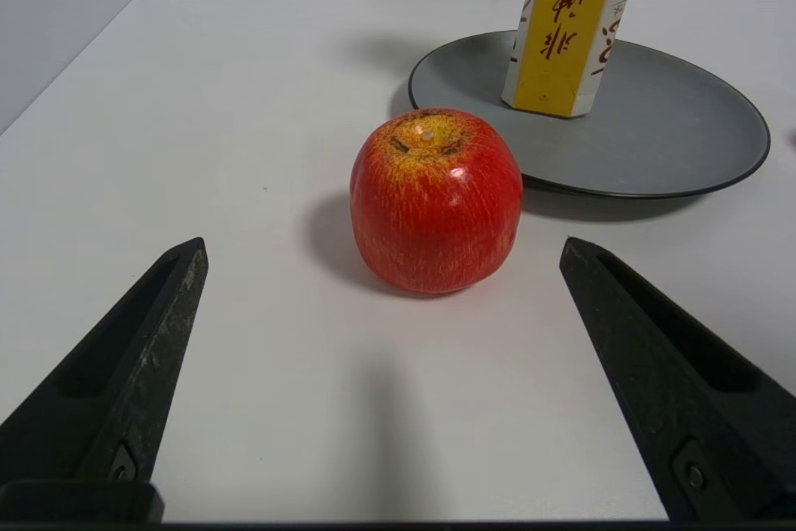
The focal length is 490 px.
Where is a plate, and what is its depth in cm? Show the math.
Location: (660, 140)
Endpoints: (408, 100), (769, 132)
Apparent span = √((769 − 408)² + (132 − 100)²) = 362 px
Physical span ≈ 21.5 cm
Distance = focal length × physical span ÷ apparent span = 490 × 21.5 ÷ 362 = 29.1 cm
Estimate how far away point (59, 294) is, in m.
0.233
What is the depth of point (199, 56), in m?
0.424
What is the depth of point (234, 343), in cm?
21.3
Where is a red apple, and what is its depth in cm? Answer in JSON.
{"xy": [437, 202], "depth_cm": 18.7}
